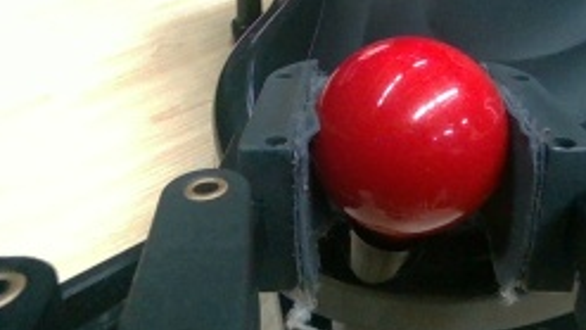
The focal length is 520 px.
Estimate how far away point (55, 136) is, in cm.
26.5
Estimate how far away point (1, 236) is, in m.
0.218
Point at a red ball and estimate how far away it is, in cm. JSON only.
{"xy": [411, 129], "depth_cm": 7.7}
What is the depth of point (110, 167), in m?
0.252
